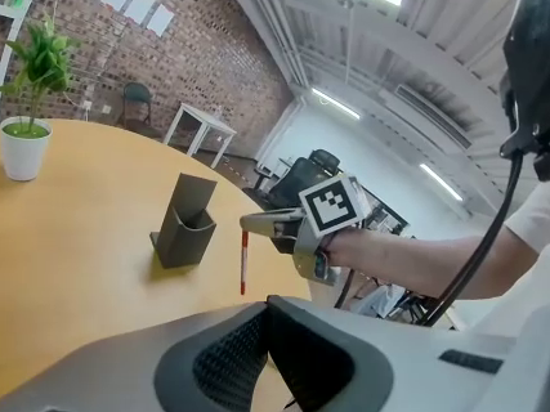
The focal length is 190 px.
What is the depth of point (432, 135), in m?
2.447
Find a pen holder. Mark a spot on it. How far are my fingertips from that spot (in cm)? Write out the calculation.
Where the fingertips would meet: at (279, 296), depth ≈ 11.0 cm
Pen holder: at (191, 211), depth ≈ 35.2 cm
Ahead = object depth − fingertip depth = 35.2 − 11.0 = 24.2 cm
Right of the fingertips ≈ -14.9 cm
Down from the fingertips ≈ -4.5 cm
Total distance = √(ahead² + right² + down²) = √(24.2² + (-14.9)² + (-4.5)²) = 28.8 cm
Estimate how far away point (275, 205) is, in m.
1.698
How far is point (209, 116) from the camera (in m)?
2.809
